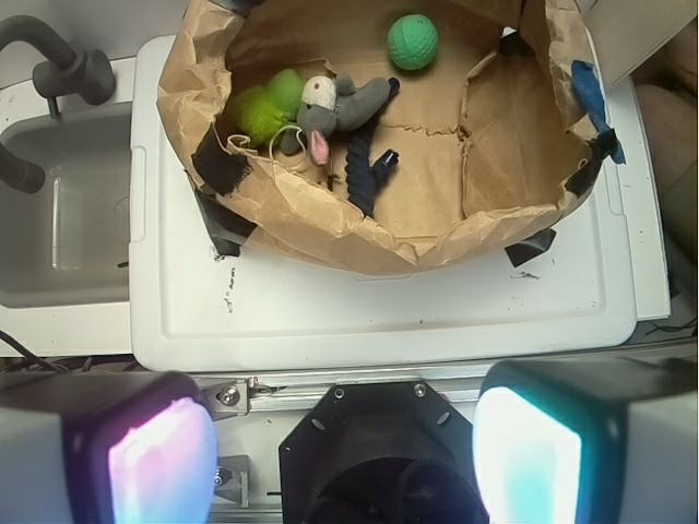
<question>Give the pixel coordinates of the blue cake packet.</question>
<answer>not found</answer>
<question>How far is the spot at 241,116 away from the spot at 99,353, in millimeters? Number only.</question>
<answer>230</answer>
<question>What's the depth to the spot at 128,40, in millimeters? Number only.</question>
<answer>312</answer>
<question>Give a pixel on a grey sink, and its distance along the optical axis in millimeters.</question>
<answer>64,209, 347 millimeters</answer>
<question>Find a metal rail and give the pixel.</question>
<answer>328,385</answer>
